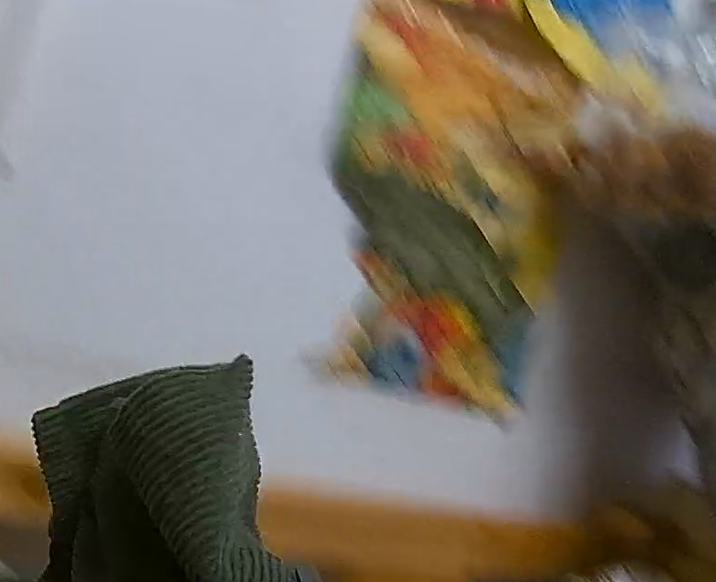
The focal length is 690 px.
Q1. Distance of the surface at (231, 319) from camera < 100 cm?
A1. Yes

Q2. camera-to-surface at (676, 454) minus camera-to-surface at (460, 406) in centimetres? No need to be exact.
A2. 11 cm

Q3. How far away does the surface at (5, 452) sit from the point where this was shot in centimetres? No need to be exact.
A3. 43 cm

